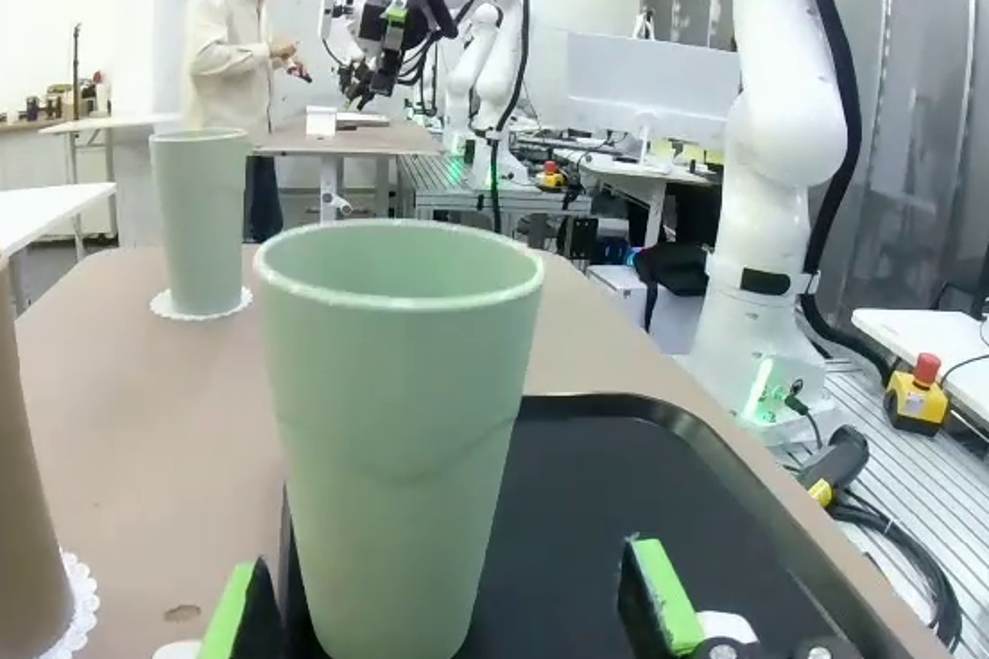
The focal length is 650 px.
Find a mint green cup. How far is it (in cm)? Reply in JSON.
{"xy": [398, 323], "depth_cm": 15.5}
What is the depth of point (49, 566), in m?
0.215
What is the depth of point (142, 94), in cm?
314.2
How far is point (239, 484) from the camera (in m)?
0.336
